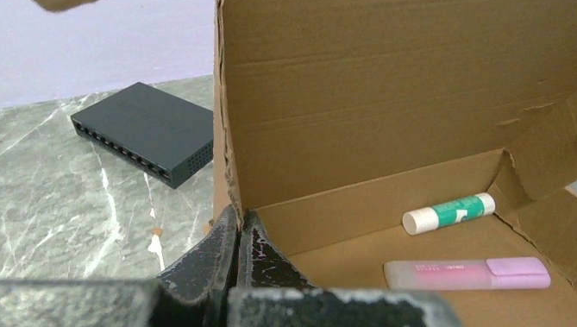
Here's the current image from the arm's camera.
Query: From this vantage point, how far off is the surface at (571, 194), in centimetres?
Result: around 28.7 cm
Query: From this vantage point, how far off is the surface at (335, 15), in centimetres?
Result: around 13.9 cm
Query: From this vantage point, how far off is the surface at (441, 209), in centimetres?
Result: around 31.9 cm
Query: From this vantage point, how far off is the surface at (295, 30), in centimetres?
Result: around 13.8 cm
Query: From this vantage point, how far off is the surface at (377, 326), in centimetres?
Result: around 3.2 cm
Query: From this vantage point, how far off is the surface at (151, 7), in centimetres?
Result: around 45.6 cm
